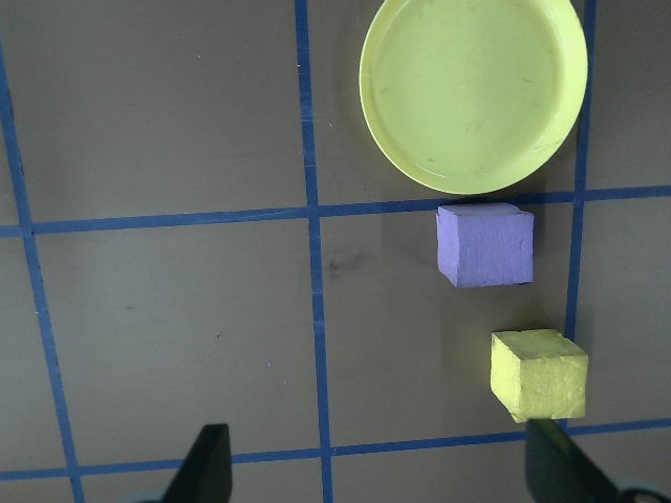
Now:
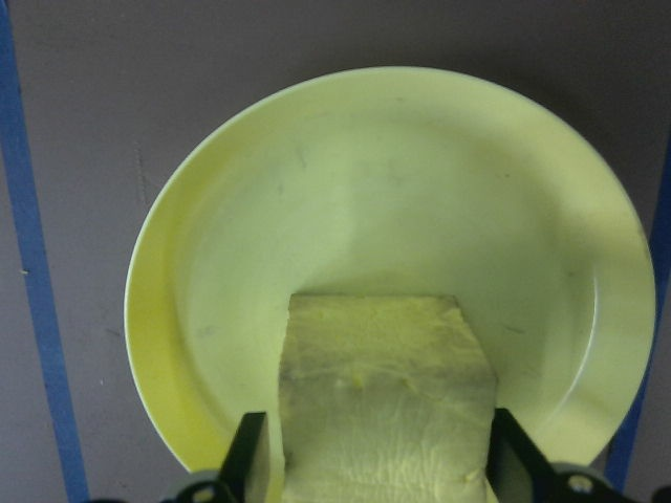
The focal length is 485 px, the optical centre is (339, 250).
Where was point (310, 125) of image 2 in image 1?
out of view
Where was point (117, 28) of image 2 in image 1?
out of view
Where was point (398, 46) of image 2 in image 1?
out of view
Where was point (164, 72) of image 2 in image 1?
out of view
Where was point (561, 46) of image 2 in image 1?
out of view
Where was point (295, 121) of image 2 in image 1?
out of view
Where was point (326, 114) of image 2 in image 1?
out of view
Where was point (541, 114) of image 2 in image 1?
out of view
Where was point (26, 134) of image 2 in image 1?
out of view
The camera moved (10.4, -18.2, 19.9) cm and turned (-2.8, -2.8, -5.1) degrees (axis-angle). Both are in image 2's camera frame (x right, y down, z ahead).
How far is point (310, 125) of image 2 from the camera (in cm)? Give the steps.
Match in image 1: out of view, so can't triangulate
Depth by eye ≈ 16.5 cm
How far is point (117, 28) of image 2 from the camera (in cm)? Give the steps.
Match in image 1: out of view, so can't triangulate
Depth by eye ≈ 16.4 cm
